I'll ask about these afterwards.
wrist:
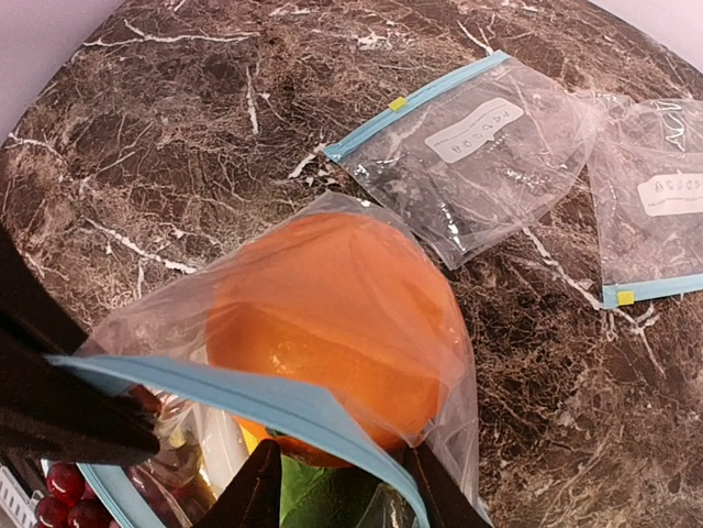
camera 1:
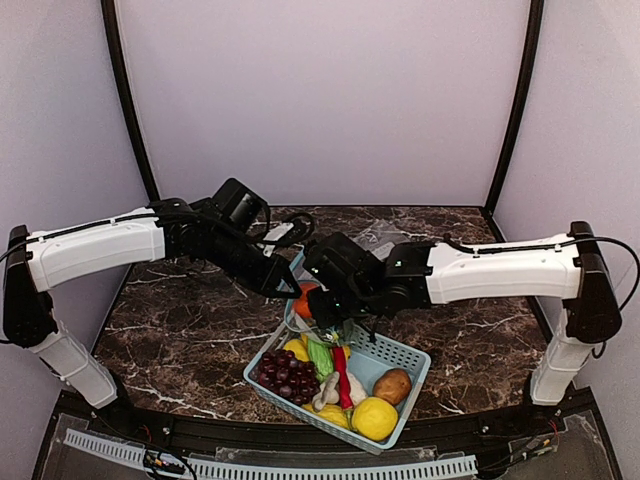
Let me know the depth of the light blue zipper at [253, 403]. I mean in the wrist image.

52 mm.

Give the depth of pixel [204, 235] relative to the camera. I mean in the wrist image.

270 mm.

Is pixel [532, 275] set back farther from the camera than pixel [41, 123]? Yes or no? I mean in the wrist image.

No.

